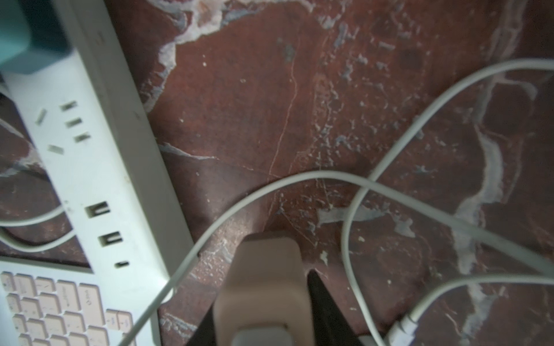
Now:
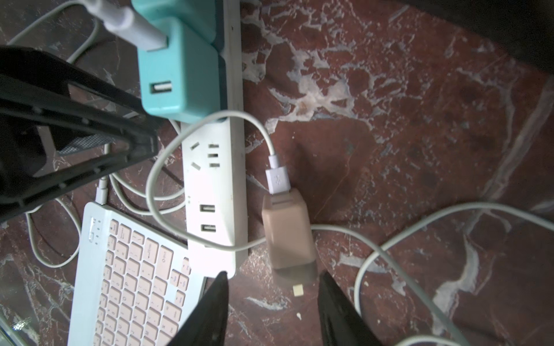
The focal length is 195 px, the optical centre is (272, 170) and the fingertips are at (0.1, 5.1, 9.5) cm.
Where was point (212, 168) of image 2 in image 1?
[80, 144]
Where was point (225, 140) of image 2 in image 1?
[85, 91]
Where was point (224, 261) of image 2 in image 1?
[151, 278]
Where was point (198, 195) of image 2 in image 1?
[78, 194]
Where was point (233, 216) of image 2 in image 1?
[141, 207]
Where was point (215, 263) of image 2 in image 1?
[141, 285]
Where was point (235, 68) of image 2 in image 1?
out of view
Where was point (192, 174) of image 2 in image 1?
[57, 163]
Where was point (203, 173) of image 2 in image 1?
[71, 157]
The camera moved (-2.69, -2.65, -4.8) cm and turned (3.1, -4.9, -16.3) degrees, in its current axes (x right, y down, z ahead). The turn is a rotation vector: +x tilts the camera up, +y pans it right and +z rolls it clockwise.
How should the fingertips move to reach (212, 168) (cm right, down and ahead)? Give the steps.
In image 1: (80, 144)
Lens distortion: small
Corrected for the turn = (80, 144) rotated by (-3.1, 4.9, 16.3) degrees = (124, 110)
Disparity in x = 124 - 212 = -88 px
Pixels from centre = 124 - 272 = -148 px
Depth = (focal length × move right - pixels from centre × move ahead) / disparity = (195 × (-2.69) - (-148) × (-4.8)) / (-88) = (-524.55 - 710.4) / (-88) = -1234.95 / (-88) = 14.0 cm
Right of the camera = (x - centre x) × depth / focal length = (212 - 272) × 14.0 / 195 = -4.3 cm
Down from the camera = (y - centre y) × depth / focal length = (168 - 170) × 14.0 / 195 = -0.1 cm
From the fingertips = (right, down, depth) - fingertips = (-4.3, -0.1, 14.0) - (0.1, 5.1, 9.5) = (-4.4, -5.2, 4.5) cm
Between the fingers? no
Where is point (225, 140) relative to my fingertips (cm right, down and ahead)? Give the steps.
In image 1: (85, 91)
Lens distortion: small
Corrected for the turn = (85, 91) rotated by (-3.1, 4.9, 16.3) degrees = (143, 65)
Disparity in x = 143 - 225 = -82 px
Pixels from centre = 143 - 272 = -129 px
Depth = (focal length × move right - pixels from centre × move ahead) / disparity = (195 × (-2.69) - (-129) × (-4.8)) / (-82) = (-524.55 - 619.2) / (-82) = -1143.75 / (-82) = 13.9 cm
Right of the camera = (x - centre x) × depth / focal length = (225 - 272) × 13.9 / 195 = -3.4 cm
Down from the camera = (y - centre y) × depth / focal length = (140 - 170) × 13.9 / 195 = -2.1 cm
From the fingertips = (right, down, depth) - fingertips = (-3.4, -2.1, 13.9) - (0.1, 5.1, 9.5) = (-3.5, -7.2, 4.4) cm
Between the fingers? no
